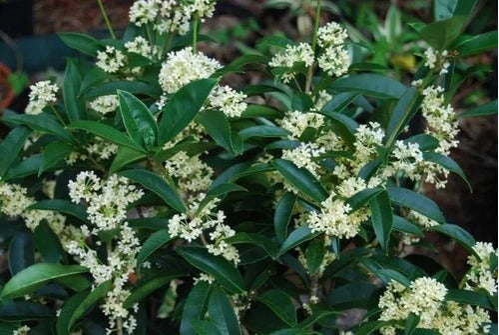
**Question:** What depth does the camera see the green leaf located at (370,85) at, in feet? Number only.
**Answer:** 4.3

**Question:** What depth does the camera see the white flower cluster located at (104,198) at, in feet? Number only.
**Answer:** 4.1

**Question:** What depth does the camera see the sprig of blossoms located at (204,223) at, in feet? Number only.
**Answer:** 4.0

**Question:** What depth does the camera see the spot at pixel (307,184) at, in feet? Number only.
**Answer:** 4.0

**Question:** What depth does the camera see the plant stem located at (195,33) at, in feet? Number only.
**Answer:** 4.3

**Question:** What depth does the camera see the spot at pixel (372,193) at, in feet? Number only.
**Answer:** 3.9

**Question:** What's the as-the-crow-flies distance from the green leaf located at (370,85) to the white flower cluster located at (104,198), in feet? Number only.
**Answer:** 0.9

